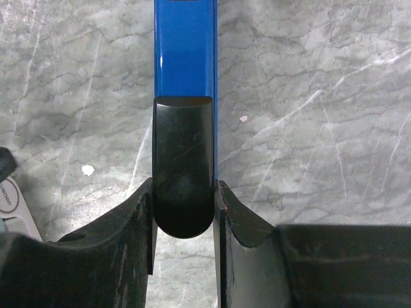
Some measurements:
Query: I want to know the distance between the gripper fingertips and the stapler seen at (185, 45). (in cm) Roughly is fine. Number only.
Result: 7
